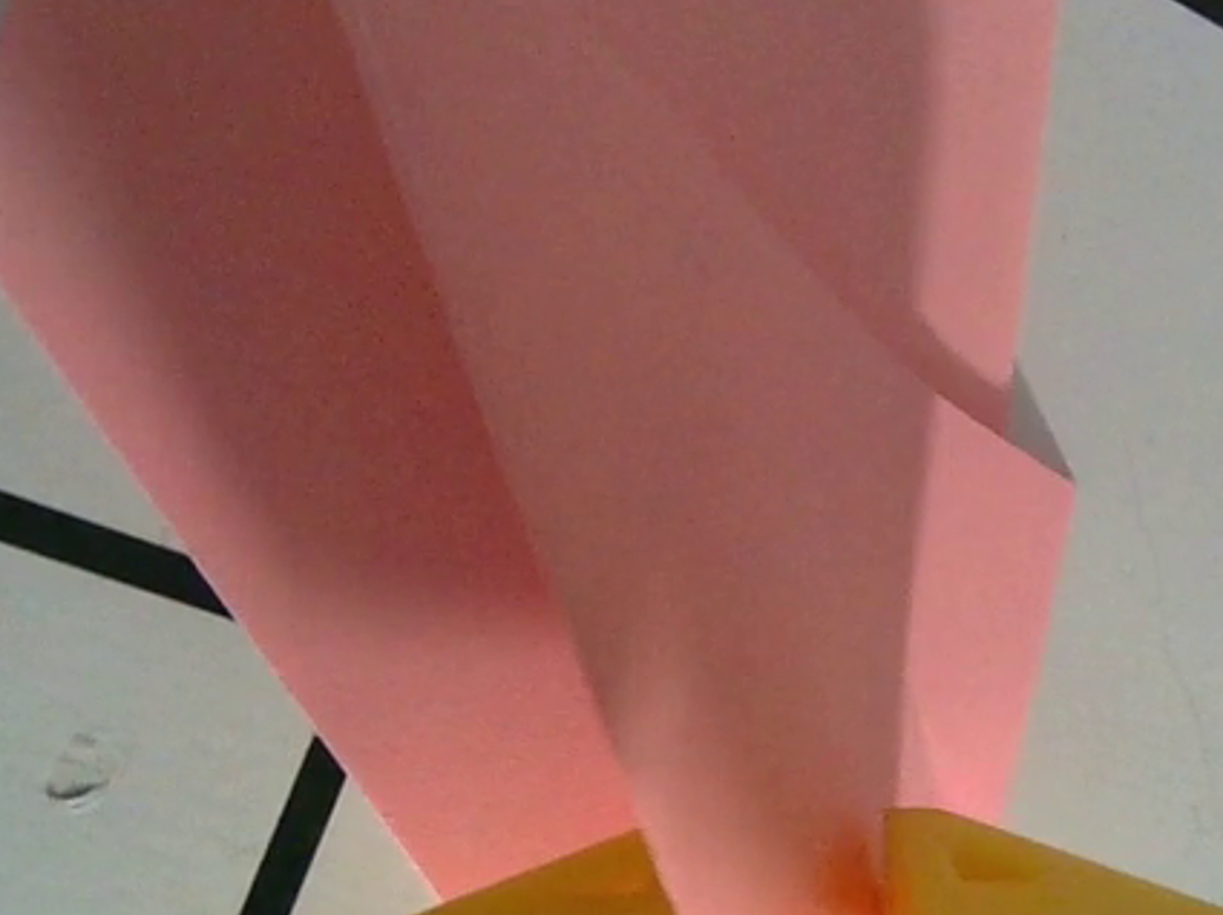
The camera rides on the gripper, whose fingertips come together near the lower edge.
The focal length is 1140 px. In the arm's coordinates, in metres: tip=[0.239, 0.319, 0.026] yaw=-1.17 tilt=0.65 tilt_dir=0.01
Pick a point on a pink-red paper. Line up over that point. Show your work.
Pink-red paper: at (502, 156)
Spot straight below the gripper: (747, 839)
Offset right in the image ≈ -0.025 m
Offset up in the image ≈ 0.063 m
Image right, in the arm's axes = (cos(yaw), sin(yaw)) = (cos(-1.17), sin(-1.17)) = (0.390, -0.921)
Image up, in the arm's axes = (-sin(yaw), cos(yaw)) = (0.921, 0.390)
Move = offset right * image right + offset up * image up = -0.025 * (0.390, -0.921) + 0.063 * (0.921, 0.390) = (0.048, 0.048) m
Target = tip + move = (0.239, 0.319) + (0.048, 0.048) = (0.287, 0.367) m
Length of the move = sqrt(0.048^2 + 0.048^2) = 0.068 m
Lined up to begin with (within 0.02 m)? 0.068 >= 0.02, so no
